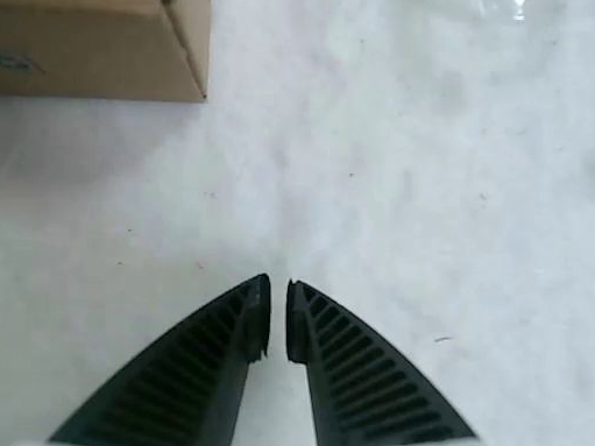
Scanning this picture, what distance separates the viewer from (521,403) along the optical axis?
151mm

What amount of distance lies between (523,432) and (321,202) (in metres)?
0.089

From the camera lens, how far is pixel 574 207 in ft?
0.517

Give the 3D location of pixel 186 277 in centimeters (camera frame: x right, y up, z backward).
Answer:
(-3.1, -1.6, -14.9)

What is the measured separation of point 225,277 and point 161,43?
67 millimetres

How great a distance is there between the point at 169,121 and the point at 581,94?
0.124 metres

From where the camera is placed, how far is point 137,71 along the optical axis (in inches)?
4.93

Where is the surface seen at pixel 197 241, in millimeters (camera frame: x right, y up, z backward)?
(-29, -5, -150)

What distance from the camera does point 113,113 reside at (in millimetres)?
152

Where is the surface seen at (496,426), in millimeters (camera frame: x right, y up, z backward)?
(57, -59, -150)

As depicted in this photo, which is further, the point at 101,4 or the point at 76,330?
the point at 76,330

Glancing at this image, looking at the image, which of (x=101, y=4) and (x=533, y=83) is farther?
(x=533, y=83)

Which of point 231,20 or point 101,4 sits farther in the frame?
point 231,20

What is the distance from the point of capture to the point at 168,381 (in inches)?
3.83

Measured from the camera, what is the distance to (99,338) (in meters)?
0.146

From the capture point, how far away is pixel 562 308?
15.5cm

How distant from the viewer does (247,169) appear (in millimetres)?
153

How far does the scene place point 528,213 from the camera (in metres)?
0.157

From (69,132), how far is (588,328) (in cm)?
16.1

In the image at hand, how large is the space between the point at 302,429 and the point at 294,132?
8.6cm

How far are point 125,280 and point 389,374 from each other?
0.083 m
